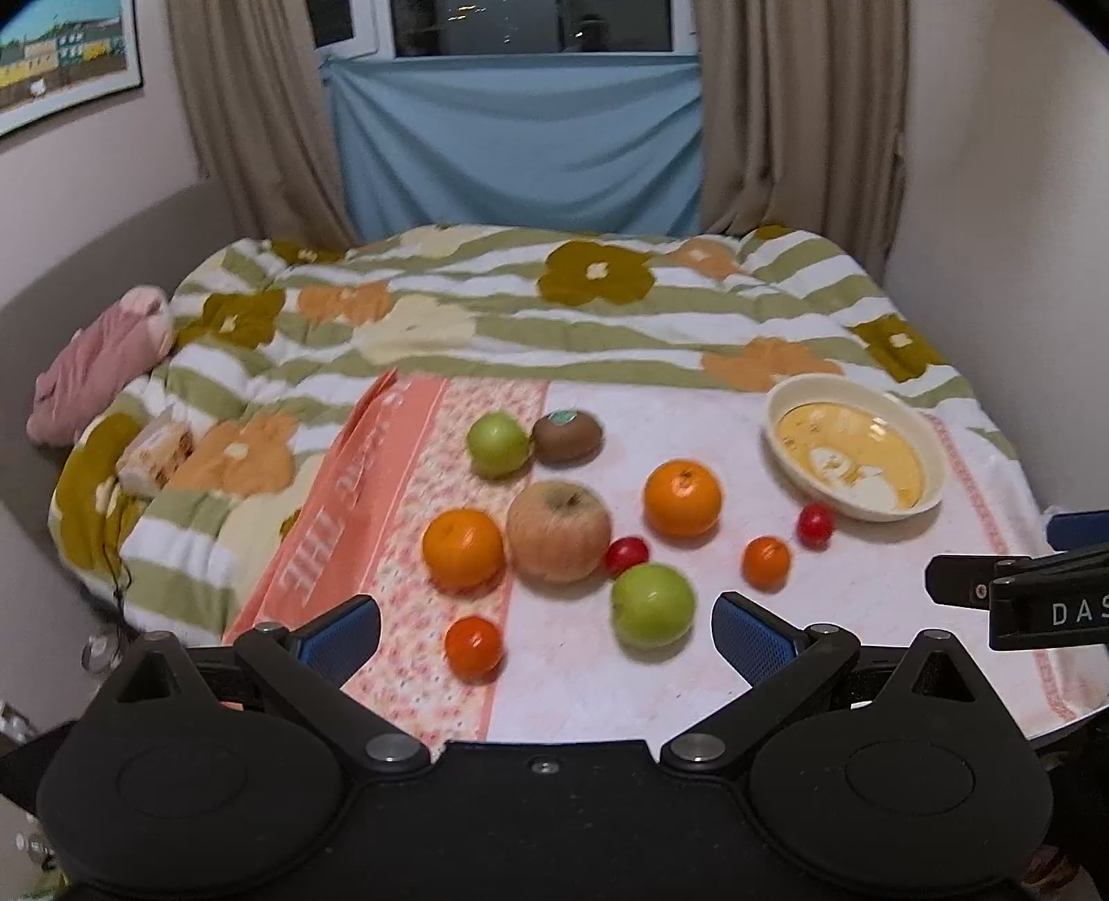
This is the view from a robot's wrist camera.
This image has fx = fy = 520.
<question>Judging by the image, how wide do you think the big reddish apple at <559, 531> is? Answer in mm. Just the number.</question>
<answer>70</answer>
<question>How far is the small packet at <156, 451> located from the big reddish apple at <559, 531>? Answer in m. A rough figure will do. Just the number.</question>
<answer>0.73</answer>
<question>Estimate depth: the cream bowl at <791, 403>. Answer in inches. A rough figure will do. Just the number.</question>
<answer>19</answer>
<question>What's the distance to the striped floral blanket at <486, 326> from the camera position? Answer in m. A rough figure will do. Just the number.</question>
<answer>0.95</answer>
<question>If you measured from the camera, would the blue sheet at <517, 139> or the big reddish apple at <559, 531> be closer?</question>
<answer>big reddish apple</answer>
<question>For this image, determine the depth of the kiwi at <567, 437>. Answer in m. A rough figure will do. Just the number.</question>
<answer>0.43</answer>
